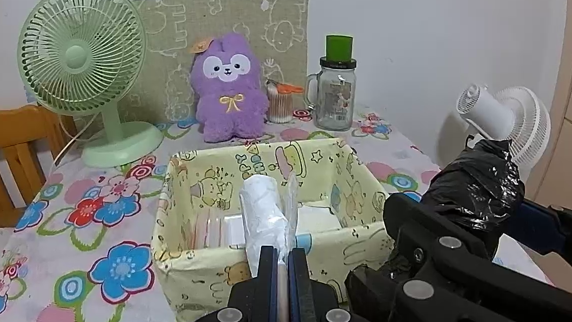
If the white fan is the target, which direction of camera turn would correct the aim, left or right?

right

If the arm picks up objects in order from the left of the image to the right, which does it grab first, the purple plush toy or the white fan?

the purple plush toy

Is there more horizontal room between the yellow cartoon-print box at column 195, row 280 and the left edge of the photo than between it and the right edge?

no

